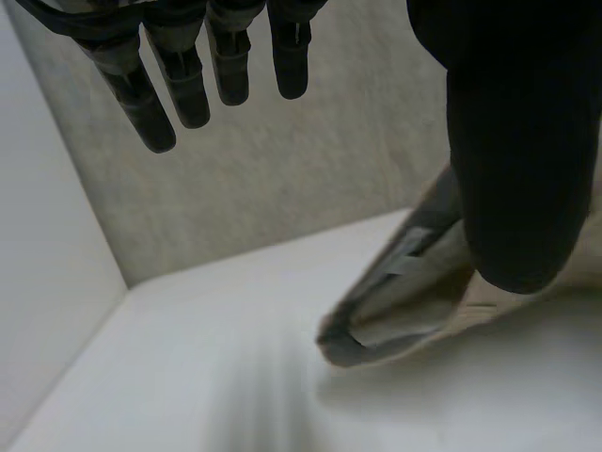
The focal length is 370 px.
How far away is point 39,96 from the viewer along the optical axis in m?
0.617

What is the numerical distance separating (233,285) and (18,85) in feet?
1.513

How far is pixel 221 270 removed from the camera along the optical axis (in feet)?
2.267

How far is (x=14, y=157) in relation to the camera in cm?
51.9

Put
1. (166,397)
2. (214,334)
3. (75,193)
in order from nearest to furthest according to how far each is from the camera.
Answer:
(166,397) → (214,334) → (75,193)

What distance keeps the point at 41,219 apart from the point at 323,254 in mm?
445

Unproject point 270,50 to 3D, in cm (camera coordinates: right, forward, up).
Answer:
(-5.6, 64.9, 31.6)

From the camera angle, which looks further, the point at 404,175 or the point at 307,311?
the point at 404,175

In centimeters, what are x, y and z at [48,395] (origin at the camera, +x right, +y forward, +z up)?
(-31.3, 45.2, -20.5)

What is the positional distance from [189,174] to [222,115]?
0.127 metres

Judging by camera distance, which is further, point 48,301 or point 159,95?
point 159,95

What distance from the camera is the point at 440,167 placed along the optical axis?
29.36 inches

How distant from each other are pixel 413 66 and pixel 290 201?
341 mm

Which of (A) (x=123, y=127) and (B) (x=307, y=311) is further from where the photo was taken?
(A) (x=123, y=127)

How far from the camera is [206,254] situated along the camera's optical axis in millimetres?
743

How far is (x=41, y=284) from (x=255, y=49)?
49.9cm

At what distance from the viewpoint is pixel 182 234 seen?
72.9 cm

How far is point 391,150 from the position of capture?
2.371ft

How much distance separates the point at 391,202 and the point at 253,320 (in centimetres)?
38.1

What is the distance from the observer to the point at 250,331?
51.5 centimetres

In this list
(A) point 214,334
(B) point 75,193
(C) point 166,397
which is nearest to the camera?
(C) point 166,397

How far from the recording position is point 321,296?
56.2 centimetres

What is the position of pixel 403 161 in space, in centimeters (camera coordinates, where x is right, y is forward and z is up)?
(20.0, 73.1, 13.4)
